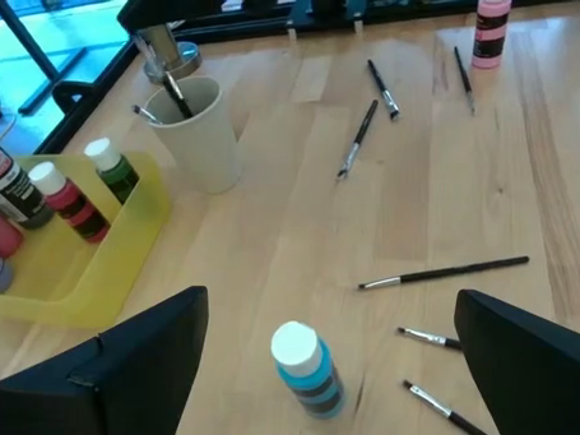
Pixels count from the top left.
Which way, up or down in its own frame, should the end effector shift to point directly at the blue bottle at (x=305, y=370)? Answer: down
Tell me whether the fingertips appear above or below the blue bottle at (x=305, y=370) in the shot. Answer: above
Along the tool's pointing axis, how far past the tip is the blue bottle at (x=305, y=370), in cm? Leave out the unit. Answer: 9.7
